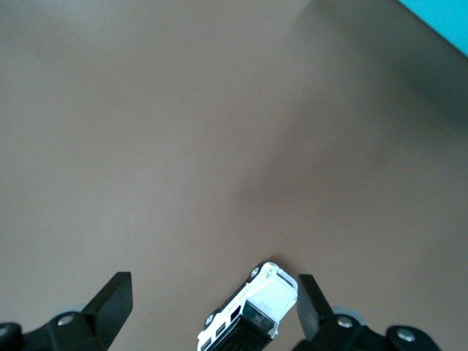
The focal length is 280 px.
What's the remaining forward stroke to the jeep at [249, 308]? 4.4 inches
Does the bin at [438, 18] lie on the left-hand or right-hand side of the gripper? right
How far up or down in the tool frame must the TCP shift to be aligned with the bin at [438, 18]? up: 7.5 inches
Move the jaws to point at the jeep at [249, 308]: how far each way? right: 1.0 inches and down: 3.4 inches
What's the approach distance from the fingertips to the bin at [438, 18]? 4.4 inches
